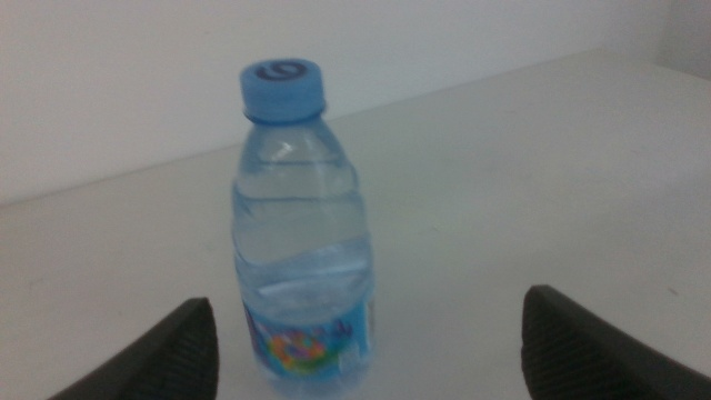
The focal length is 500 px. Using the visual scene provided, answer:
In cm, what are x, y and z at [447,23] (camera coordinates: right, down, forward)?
(10.4, -19.9, 57.2)

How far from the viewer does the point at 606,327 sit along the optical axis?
0.094m

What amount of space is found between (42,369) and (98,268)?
0.089m

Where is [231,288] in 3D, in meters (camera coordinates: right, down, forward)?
(-0.083, 0.060, 0.337)

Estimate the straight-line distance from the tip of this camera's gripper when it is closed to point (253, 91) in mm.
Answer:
114

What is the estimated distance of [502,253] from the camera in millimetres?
357

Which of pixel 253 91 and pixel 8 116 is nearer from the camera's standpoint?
pixel 253 91

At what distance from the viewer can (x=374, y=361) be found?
0.283 m

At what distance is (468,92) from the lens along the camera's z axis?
2.065 ft

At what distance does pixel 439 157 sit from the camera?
0.486m

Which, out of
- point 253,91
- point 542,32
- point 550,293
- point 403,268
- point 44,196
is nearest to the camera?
point 550,293

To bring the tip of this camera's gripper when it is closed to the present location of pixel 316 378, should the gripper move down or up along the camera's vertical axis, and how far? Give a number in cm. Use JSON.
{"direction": "down", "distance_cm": 6.1}

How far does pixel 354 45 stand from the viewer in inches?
20.82

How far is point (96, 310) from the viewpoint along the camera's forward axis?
32.4 cm

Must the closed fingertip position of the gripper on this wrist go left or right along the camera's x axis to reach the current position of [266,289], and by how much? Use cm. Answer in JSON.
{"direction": "left", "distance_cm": 4.5}

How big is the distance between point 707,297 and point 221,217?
34.4 centimetres

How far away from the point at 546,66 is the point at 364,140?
12.54 inches

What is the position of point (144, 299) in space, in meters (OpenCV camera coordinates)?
(-0.138, 0.066, 0.332)

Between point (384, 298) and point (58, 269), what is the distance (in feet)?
0.768

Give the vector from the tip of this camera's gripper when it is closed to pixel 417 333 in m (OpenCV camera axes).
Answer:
(0.032, 0.048, 0.178)

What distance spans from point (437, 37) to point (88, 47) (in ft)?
1.166

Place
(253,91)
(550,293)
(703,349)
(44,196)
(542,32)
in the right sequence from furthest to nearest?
(542,32) > (44,196) > (703,349) > (253,91) > (550,293)

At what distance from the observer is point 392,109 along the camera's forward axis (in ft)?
1.932

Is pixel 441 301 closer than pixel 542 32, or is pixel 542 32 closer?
pixel 441 301

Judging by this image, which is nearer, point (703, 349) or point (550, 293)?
point (550, 293)

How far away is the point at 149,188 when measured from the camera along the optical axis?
1.490 ft

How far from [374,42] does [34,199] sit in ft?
1.176
